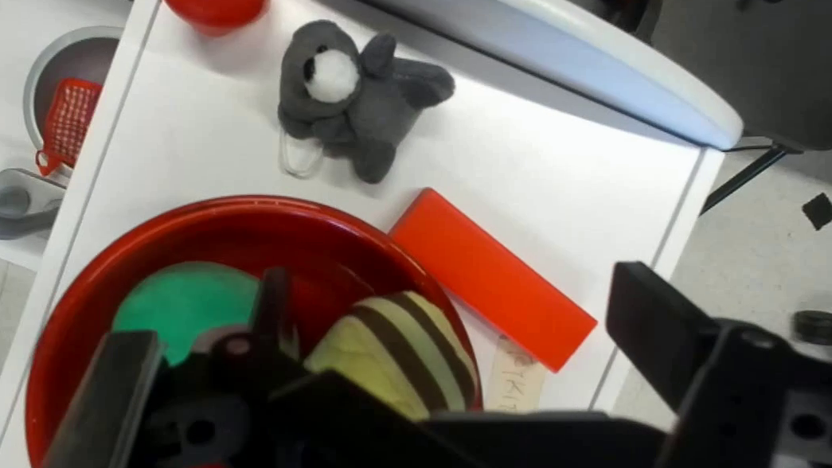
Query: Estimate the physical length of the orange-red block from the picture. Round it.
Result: 9 centimeters
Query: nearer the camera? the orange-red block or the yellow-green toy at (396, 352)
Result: the yellow-green toy
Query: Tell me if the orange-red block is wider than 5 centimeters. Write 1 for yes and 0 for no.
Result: 0
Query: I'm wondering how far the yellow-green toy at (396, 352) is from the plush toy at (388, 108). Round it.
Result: 9 centimeters
